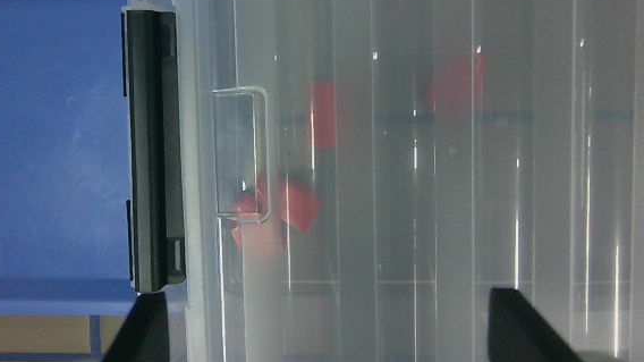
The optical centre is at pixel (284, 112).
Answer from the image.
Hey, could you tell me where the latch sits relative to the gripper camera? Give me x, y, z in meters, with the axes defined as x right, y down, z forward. (-0.084, 0.020, 0.328)
